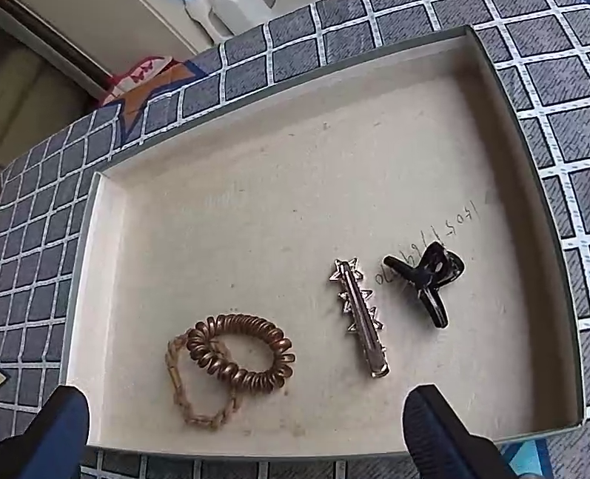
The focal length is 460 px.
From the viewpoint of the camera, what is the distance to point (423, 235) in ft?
0.74

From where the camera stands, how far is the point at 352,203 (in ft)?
0.83

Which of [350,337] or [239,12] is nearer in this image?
[350,337]

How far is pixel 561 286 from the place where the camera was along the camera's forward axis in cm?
16.4

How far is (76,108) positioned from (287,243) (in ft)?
4.38

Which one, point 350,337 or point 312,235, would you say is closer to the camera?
point 350,337

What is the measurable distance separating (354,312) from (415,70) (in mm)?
149

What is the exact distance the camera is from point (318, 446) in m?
0.21

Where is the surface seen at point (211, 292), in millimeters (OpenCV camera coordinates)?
(-51, 32, 274)

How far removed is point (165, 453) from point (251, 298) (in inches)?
4.04

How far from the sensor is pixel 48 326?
347 mm

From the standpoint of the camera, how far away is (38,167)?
467 millimetres

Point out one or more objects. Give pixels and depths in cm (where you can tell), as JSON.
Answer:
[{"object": "braided tan hair tie", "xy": [192, 406]}, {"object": "shallow beige tray", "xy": [257, 181], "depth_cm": 29.2}, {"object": "silver spiked clip", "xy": [360, 318], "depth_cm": 21.6}, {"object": "brown spiral hair tie", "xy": [248, 346]}]

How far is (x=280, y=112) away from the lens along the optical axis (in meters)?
0.29

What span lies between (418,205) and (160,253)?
0.18 metres

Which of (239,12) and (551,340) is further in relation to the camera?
(239,12)

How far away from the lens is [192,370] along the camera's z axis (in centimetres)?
25.6

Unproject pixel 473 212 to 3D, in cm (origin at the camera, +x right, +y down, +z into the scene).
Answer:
(9.0, -1.5, 21.8)
